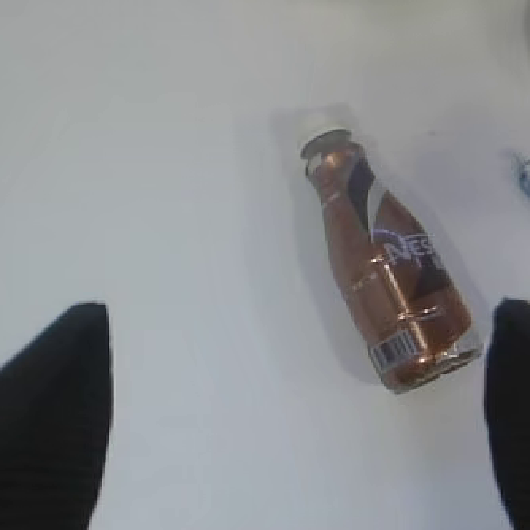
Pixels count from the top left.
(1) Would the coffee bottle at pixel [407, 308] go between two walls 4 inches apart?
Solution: yes
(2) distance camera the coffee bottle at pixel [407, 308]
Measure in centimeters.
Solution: 39.9 centimeters
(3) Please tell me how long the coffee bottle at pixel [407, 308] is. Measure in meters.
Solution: 0.148 meters
